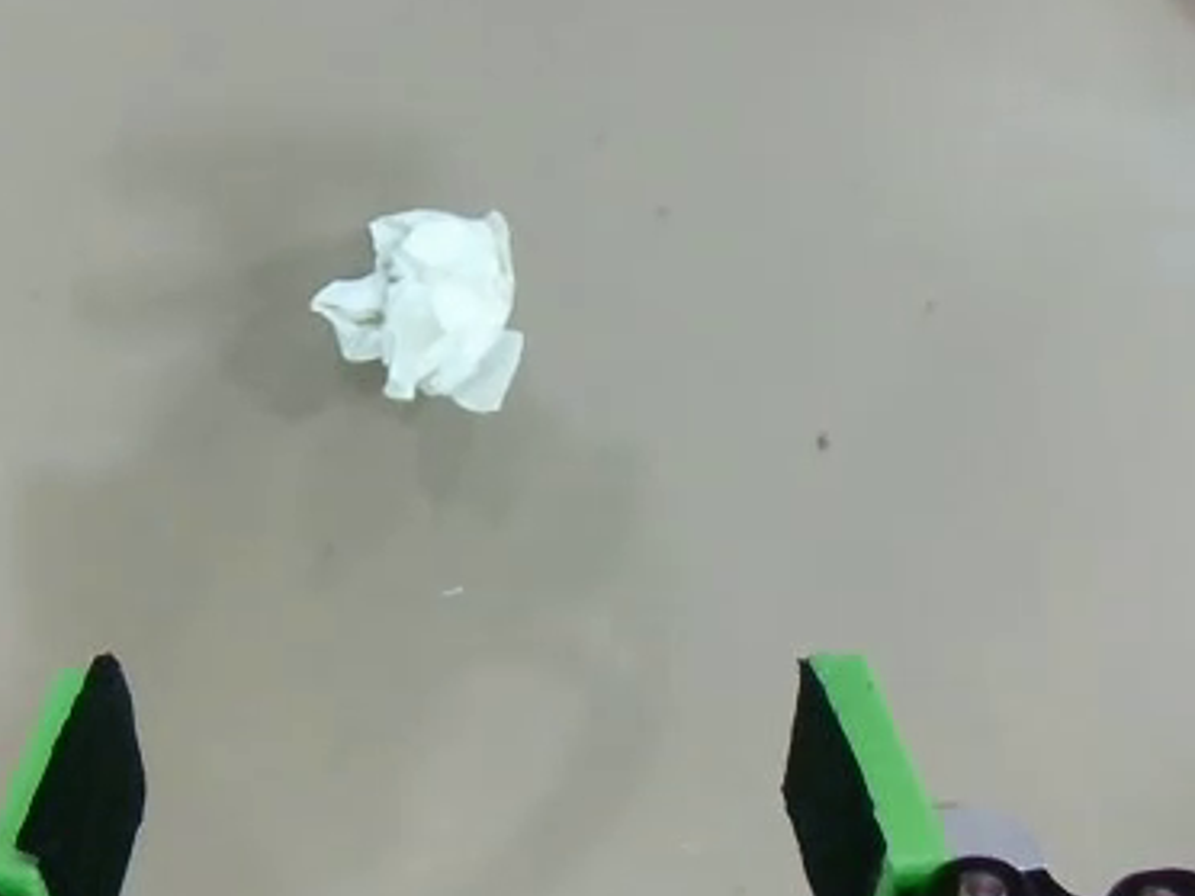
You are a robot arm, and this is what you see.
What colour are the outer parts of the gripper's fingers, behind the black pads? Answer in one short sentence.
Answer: They are bright green.
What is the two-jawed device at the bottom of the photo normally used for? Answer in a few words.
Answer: Gripping and picking up objects
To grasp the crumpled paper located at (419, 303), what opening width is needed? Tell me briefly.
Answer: Looks like 5.0 centimeters.
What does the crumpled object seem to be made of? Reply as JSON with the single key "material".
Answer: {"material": "paper"}
